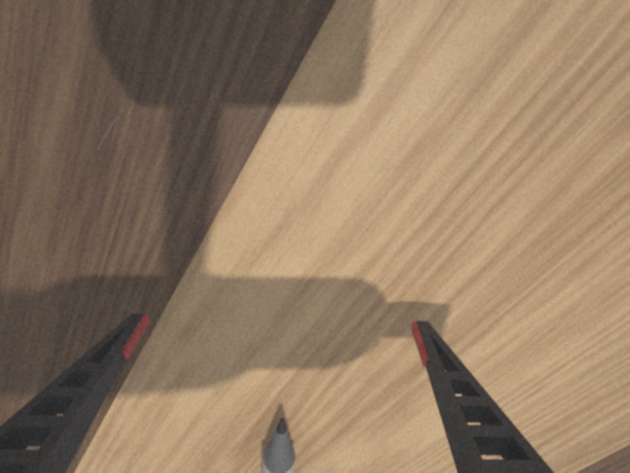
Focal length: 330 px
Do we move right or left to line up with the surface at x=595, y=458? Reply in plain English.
I'm going with right.
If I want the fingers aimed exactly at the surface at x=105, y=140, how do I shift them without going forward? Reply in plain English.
Jog 5.1cm left and 6.6cm up.
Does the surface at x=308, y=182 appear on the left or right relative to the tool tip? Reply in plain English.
Hmm, right.
